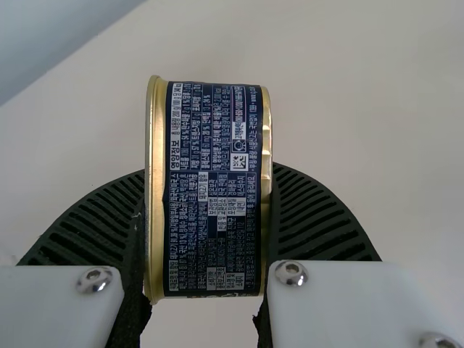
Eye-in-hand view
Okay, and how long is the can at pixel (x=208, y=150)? I'd say 8.1 cm.
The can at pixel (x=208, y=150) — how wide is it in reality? I'd put it at 4.7 cm.
